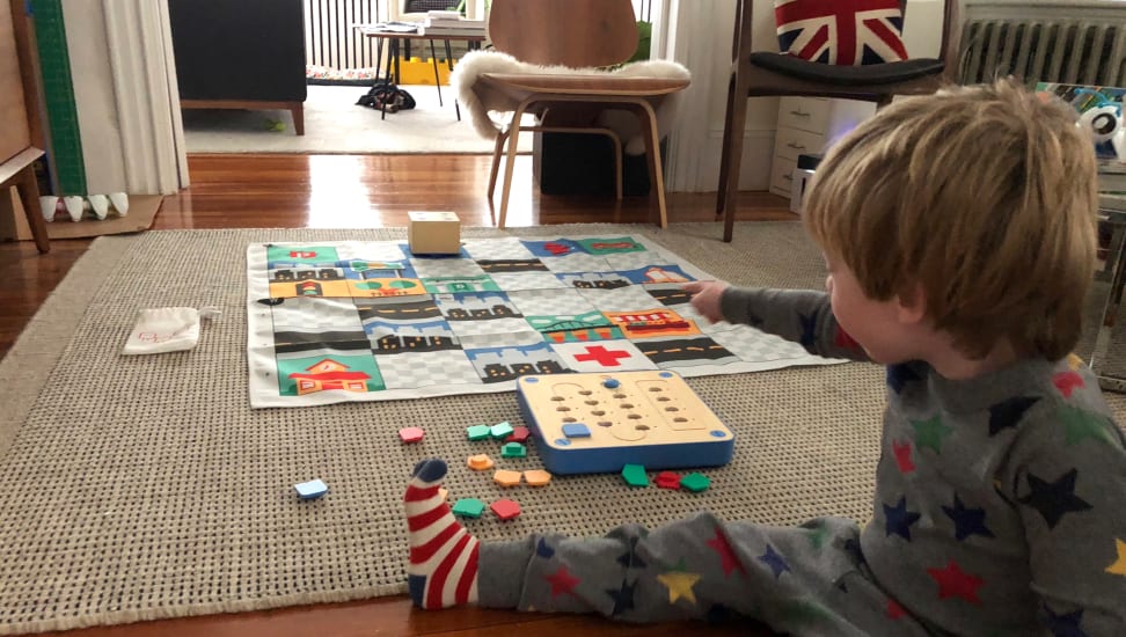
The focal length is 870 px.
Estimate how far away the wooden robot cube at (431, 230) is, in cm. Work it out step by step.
Edge pixels: (407, 233), (460, 233)
Actual span ≈ 12.1 cm
Span in pixels = 460 - 407 = 53 px
Depth = focal length · actual span / span in pixels = 870 · 12.1 / 53 = 198.6 cm
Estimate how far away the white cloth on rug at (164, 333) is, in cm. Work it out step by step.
Edge pixels: (121, 354), (220, 312)
Actual span ≈ 17.9 cm
Span in pixels = √((220 - 121)² + (354 - 312)²) = 108 px
Depth = focal length · actual span / span in pixels = 870 · 17.9 / 108 = 144.2 cm
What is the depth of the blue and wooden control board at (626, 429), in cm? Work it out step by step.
Edge pixels: (527, 425), (719, 418)
Actual span ≈ 25.2 cm
Span in pixels = √((719 - 527)² + (425 - 418)²) = 192 px
Depth = focal length · actual span / span in pixels = 870 · 25.2 / 192 = 114.2 cm
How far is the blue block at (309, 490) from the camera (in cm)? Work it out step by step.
Edge pixels: (296, 493), (327, 486)
Actual span ≈ 3.7 cm
Span in pixels = √((327 - 296)² + (493 - 486)²) = 32 px
Depth = focal length · actual span / span in pixels = 870 · 3.7 / 32 = 100.6 cm
